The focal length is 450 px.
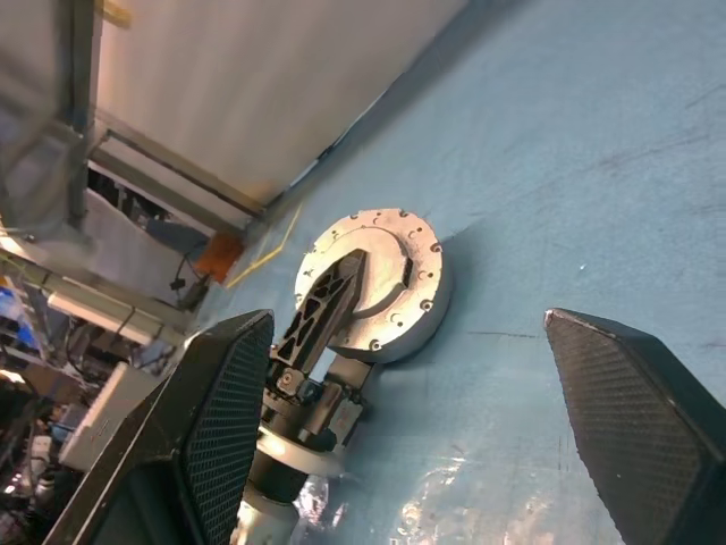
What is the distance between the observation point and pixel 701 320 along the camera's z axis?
0.15 m

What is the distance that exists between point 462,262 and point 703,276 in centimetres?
13.4

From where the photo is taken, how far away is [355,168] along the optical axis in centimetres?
57.2

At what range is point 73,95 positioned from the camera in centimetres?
82.3

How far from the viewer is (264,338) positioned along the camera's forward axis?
0.10 metres

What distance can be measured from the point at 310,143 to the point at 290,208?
4.66 inches

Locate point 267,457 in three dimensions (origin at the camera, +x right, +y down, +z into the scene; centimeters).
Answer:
(-4.7, 9.6, 23.4)

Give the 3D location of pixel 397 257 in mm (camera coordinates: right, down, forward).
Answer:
(24, -10, 261)

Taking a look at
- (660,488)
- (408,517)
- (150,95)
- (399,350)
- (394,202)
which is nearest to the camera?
(660,488)

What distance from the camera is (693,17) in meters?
0.22

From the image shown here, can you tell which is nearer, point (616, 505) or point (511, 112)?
point (616, 505)

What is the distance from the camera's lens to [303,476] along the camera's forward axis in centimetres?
24.4

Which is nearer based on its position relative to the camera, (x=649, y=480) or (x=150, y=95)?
(x=649, y=480)

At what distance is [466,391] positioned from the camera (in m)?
0.22

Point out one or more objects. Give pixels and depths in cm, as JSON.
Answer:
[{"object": "lid", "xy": [380, 274], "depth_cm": 26.2}]

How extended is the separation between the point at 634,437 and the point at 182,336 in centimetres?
110.0

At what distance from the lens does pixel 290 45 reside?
62.3cm

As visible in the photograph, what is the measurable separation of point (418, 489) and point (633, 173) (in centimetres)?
17.9
